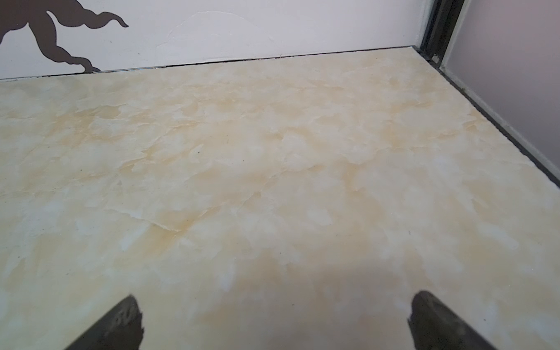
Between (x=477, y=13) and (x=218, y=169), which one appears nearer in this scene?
(x=218, y=169)

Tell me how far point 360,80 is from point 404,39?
175mm

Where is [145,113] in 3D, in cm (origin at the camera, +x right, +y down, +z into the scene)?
(-16.0, -6.9, 32.3)

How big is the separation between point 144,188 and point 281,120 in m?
0.153

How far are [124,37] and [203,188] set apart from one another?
1.041 ft

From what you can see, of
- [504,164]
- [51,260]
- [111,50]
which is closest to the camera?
[51,260]

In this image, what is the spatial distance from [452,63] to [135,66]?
0.513 m

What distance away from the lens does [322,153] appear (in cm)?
27.2

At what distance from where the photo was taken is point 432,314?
0.288ft

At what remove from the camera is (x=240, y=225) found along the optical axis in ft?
0.728

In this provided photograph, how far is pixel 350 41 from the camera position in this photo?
448 mm

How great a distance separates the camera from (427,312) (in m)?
0.091

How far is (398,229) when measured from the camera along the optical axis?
0.216 metres

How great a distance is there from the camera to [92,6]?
38.1 centimetres

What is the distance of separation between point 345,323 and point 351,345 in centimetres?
1.1

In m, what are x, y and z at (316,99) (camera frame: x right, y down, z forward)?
(0.044, -0.088, 0.334)

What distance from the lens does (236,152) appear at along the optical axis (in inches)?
10.87

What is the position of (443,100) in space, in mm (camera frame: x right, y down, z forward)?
(191, -84, 324)

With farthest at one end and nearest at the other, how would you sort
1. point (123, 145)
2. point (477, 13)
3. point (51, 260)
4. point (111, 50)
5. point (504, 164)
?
point (111, 50)
point (477, 13)
point (123, 145)
point (504, 164)
point (51, 260)

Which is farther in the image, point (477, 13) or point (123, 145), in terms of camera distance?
point (477, 13)

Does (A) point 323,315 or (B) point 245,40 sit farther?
(B) point 245,40

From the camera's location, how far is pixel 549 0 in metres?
0.285

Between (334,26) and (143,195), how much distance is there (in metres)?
0.369
